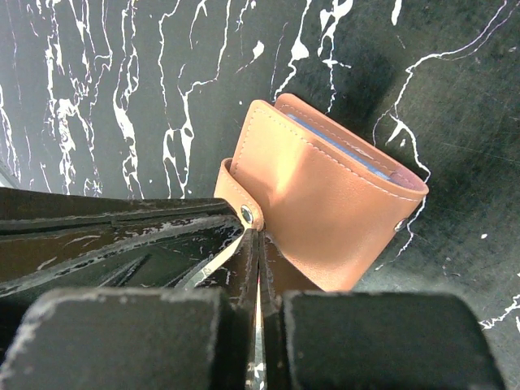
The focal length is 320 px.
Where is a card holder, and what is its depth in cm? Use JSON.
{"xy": [302, 179], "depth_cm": 12.8}
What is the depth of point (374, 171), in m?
0.12
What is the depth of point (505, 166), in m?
0.10
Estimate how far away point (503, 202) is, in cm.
10.7
